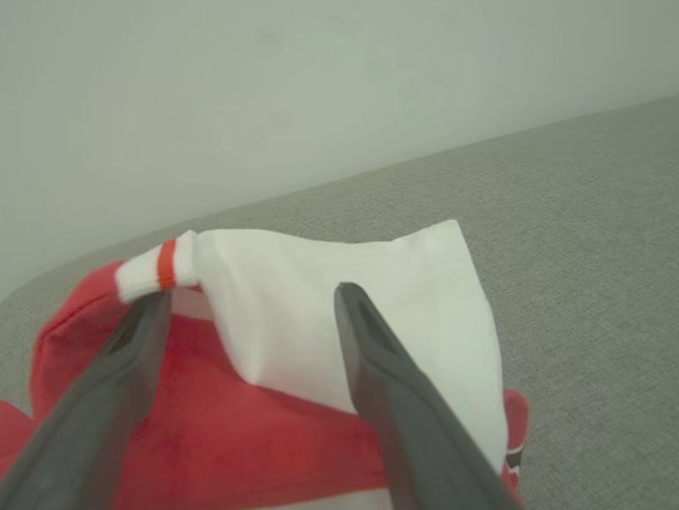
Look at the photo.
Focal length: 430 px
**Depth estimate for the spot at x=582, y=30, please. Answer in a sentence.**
I'd say 47.0 cm.

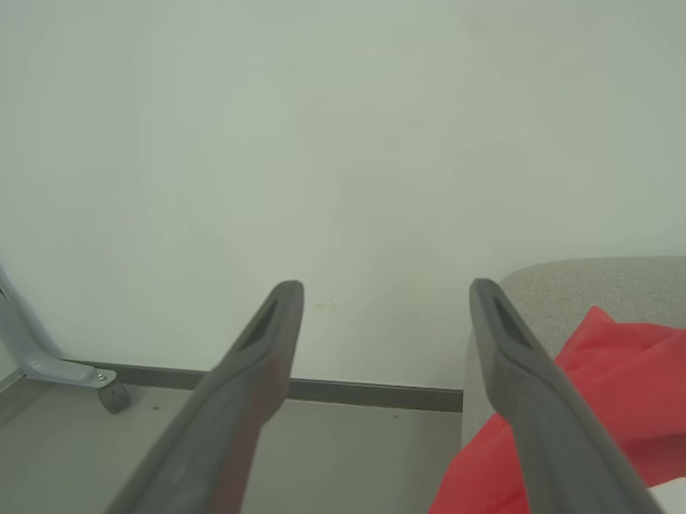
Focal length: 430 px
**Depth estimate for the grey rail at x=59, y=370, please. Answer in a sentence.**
I'd say 85.5 cm.

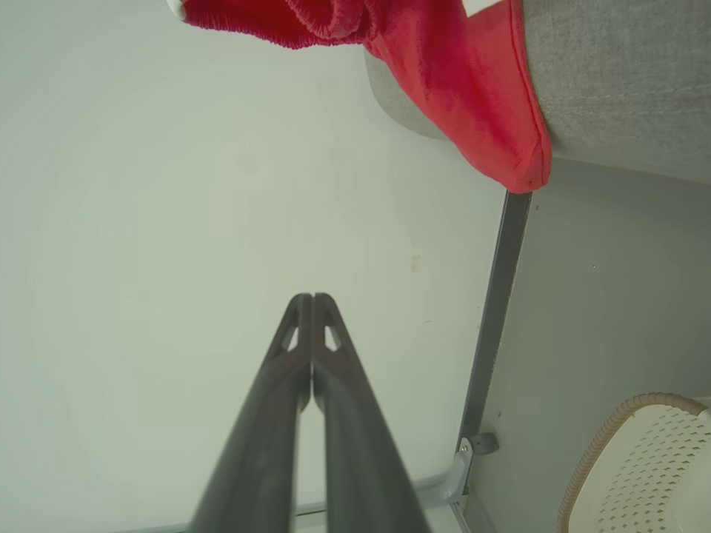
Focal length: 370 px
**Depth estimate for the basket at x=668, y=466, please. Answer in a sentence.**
I'd say 42.3 cm.

